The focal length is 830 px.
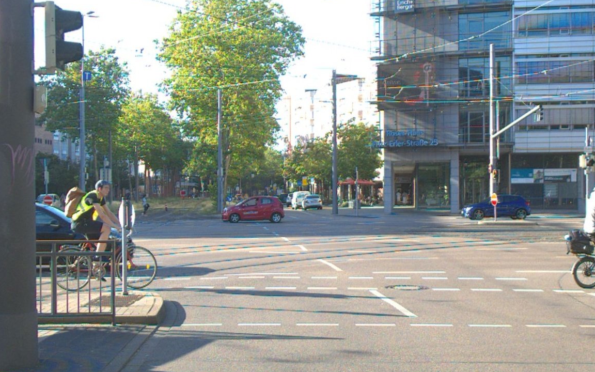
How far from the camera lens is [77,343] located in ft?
28.3

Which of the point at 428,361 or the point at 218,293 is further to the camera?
the point at 218,293

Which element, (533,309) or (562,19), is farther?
(562,19)

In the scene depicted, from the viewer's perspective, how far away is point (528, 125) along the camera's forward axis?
198 feet

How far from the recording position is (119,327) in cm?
976

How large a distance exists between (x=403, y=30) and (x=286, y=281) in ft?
170

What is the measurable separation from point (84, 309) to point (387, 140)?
55475 mm

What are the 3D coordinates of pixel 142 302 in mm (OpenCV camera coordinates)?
(-2070, 1485, 11176)

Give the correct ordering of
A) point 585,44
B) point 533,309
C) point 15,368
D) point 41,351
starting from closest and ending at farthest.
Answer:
point 15,368, point 41,351, point 533,309, point 585,44

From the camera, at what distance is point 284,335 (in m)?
9.27

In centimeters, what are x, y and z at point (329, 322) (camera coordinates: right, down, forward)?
(40, 160, 1024)

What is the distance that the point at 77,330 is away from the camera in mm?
9496

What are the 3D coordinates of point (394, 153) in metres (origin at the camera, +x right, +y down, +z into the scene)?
(7.53, -2.38, 64.63)

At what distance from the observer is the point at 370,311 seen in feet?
36.7

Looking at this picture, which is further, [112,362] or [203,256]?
[203,256]

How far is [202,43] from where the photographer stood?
67433mm

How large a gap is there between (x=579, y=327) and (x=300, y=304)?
152 inches

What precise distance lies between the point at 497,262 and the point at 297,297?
7661mm

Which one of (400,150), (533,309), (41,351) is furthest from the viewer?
(400,150)

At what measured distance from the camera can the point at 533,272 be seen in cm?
1673

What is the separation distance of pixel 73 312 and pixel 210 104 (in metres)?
59.3

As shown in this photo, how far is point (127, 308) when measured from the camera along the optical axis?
10507mm

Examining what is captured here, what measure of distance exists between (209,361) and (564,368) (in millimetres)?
3246
